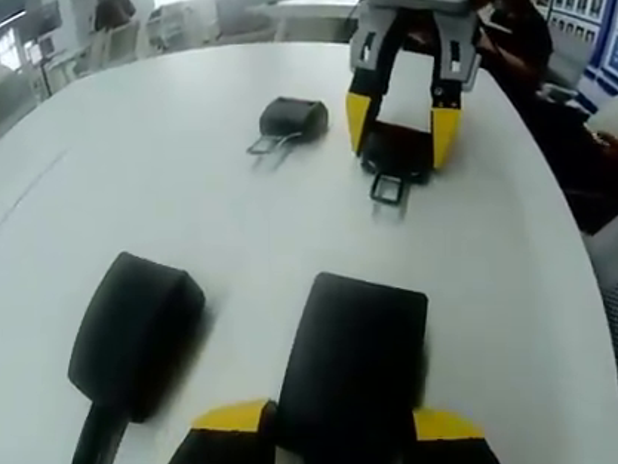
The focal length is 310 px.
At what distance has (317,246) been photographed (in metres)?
0.181

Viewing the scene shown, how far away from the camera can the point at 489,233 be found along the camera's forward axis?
0.185 m

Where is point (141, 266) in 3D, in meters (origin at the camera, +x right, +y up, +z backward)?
(-0.084, -0.015, -0.141)

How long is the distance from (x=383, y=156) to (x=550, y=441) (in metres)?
0.208

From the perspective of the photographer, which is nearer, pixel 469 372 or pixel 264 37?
pixel 469 372

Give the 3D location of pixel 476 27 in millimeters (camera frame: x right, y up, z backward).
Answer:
(119, 157, -174)

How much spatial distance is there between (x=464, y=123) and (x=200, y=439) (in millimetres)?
352

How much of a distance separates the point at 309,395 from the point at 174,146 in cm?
26.2

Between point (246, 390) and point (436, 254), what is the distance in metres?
0.128

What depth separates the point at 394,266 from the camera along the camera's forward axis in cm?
17.0

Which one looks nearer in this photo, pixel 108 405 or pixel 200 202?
pixel 108 405

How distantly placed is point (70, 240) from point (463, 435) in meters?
0.273

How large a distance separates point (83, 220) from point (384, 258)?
0.772 ft

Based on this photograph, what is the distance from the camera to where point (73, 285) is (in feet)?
0.550

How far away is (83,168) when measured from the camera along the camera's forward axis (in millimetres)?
275

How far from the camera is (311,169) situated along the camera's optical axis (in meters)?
0.235

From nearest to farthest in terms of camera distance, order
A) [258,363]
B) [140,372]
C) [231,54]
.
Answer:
1. [140,372]
2. [258,363]
3. [231,54]

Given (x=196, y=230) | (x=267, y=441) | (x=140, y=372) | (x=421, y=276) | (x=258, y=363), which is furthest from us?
(x=196, y=230)

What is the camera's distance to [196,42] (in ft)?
11.785

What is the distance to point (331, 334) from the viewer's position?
0.115 m

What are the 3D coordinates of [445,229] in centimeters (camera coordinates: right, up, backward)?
(8.7, 0.3, -18.9)

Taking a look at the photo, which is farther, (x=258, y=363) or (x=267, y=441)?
(x=258, y=363)

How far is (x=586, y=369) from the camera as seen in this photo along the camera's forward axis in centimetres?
11.2
